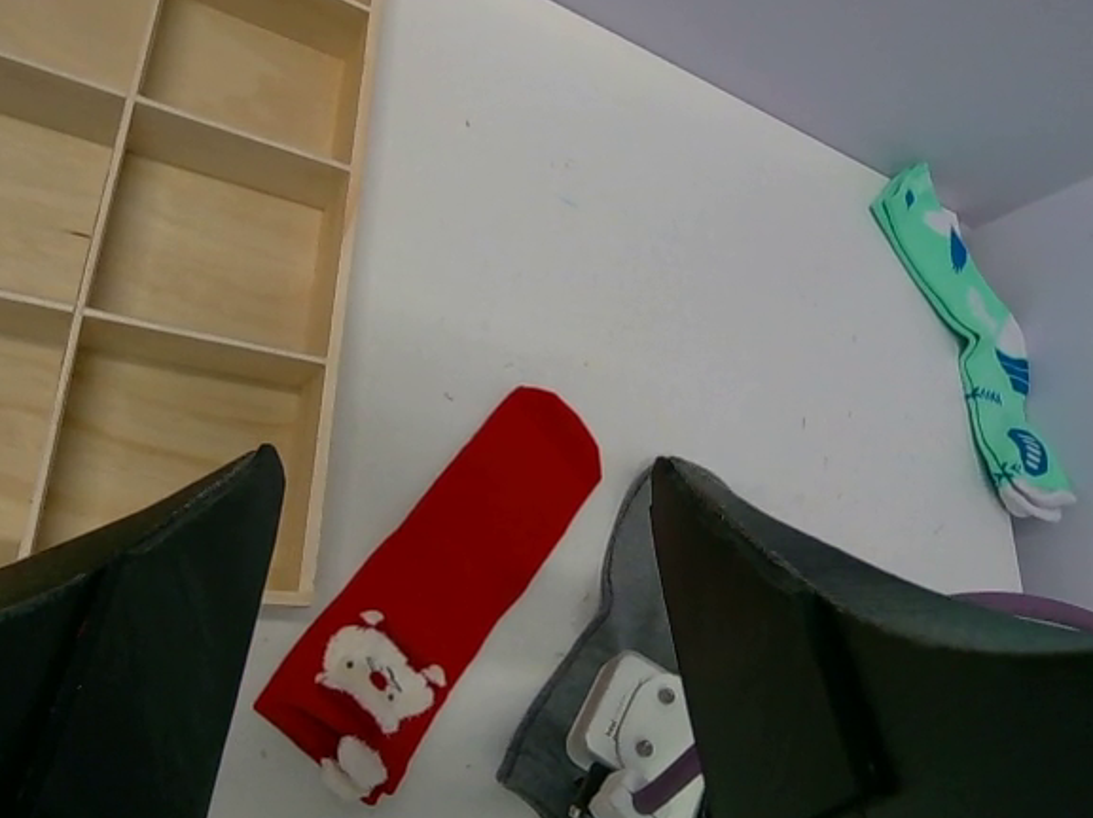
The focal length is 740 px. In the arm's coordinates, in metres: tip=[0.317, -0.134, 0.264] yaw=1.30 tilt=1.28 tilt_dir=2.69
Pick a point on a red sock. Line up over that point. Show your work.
Red sock: at (358, 690)
Where the gripper would land: (213, 571)
Offset right in the image ~ 0.073 m
Offset up in the image ~ -0.052 m
Image right, in the arm's axes = (cos(yaw), sin(yaw)) = (cos(1.30), sin(1.30)) = (0.267, 0.964)
Image up, in the arm's axes = (-sin(yaw), cos(yaw)) = (-0.964, 0.267)
Move = offset right * image right + offset up * image up = 0.073 * (0.267, 0.964) + (-0.052) * (-0.964, 0.267) = (0.070, 0.056) m
Target = tip + move = (0.317, -0.134) + (0.070, 0.056) = (0.387, -0.078) m
Distance to move = sqrt(0.070**2 + 0.056**2) = 0.090 m
Lined up before the move (within 0.02 m)? 0.090 >= 0.02, so no
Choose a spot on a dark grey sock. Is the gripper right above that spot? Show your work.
Dark grey sock: at (540, 773)
Where the gripper would land: (213, 571)
Offset right in the image ~ 0.181 m
Offset up in the image ~ -0.096 m
Image right, in the arm's axes = (cos(yaw), sin(yaw)) = (cos(1.30), sin(1.30)) = (0.267, 0.964)
Image up, in the arm's axes = (-sin(yaw), cos(yaw)) = (-0.964, 0.267)
Move = offset right * image right + offset up * image up = 0.181 * (0.267, 0.964) + (-0.096) * (-0.964, 0.267) = (0.141, 0.149) m
Target = tip + move = (0.317, -0.134) + (0.141, 0.149) = (0.458, 0.015) m
Distance to move = sqrt(0.141**2 + 0.149**2) = 0.205 m
Lined up (within 0.02 m)? 0.205 >= 0.02, so no
